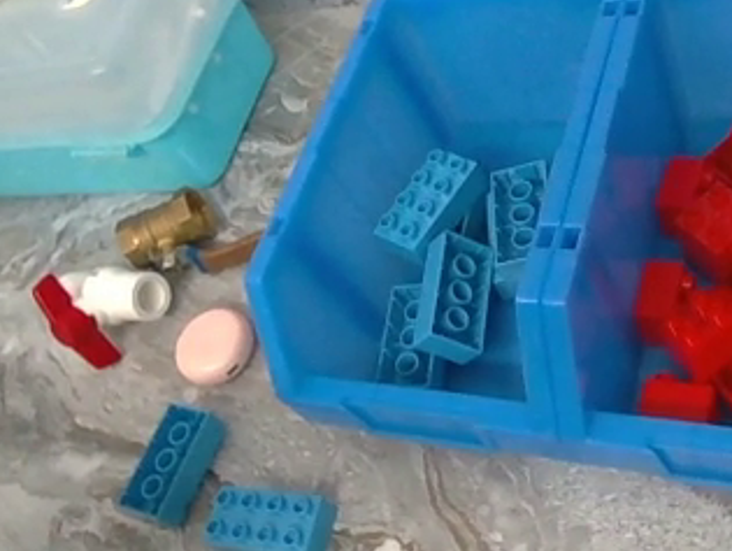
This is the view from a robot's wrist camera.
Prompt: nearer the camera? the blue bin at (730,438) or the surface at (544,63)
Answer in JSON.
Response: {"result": "blue bin at (730,438)"}

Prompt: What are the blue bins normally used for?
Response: Storing and sorting small parts

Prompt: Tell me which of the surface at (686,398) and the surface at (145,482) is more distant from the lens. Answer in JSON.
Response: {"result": "surface at (145,482)"}

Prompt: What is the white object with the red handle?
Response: It is a plastic valve.

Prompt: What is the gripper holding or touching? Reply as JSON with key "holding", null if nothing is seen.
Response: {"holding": null}

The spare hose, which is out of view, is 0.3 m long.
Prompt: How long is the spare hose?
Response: The spare hose is 0.3 m long.

